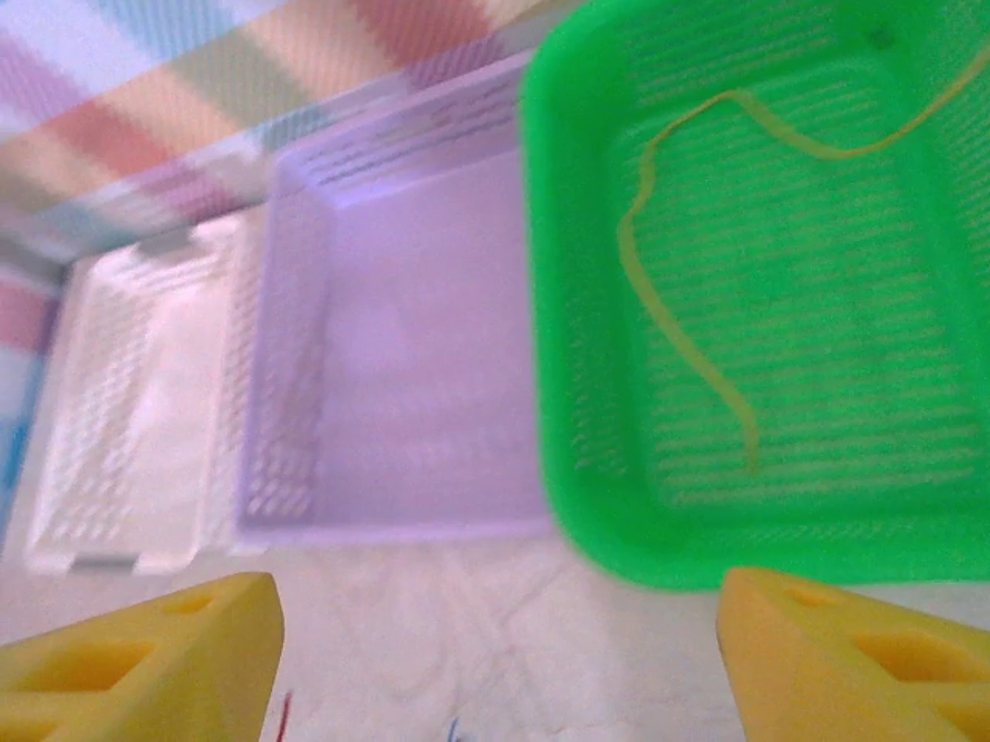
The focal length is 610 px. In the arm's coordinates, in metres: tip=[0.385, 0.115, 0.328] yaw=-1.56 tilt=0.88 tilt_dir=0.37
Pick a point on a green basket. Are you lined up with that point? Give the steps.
Green basket: pixel (580, 388)
Where the gripper would land if lowered straight down: (682, 596)
Offset right in the image ≈ -0.048 m
Offset up in the image ≈ 0.116 m
Image right, in the arm's axes = (cos(yaw), sin(yaw)) = (cos(-1.56), sin(-1.56)) = (0.011, -1.000)
Image up, in the arm's axes = (-sin(yaw), cos(yaw)) = (1.000, 0.011)
Move = offset right · image right + offset up · image up = -0.048 · (0.011, -1.000) + 0.116 · (1.000, 0.011) = (0.115, 0.049) m
New position = tip + move = (0.385, 0.115) + (0.115, 0.049) = (0.500, 0.164) m
Length of the move = √(0.115² + 0.049²) = 0.125 m
Lined up (within 0.02 m)? 0.125 ≥ 0.02, so no
